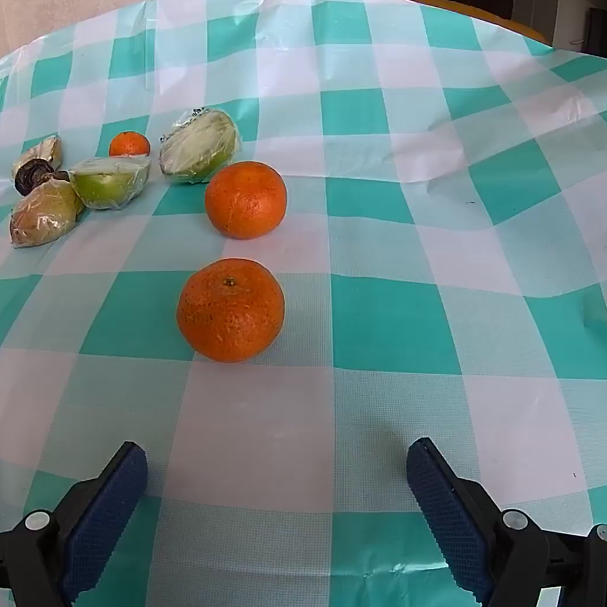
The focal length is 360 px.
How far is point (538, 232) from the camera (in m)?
0.168
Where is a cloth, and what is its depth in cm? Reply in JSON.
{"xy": [504, 255], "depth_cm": 18.9}
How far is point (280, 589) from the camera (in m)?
0.094
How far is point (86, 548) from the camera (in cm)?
6.7
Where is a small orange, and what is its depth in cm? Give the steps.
Position in the image: (231, 305)
Edges: (184, 337), (278, 282)
Size in the image = √((278 − 184)² + (337 − 282)²) = 109 px
Actual size ≈ 4.1 cm
Depth = focal length × actual size ÷ size in the image = 360 × 4.1 ÷ 109 = 13.5 cm
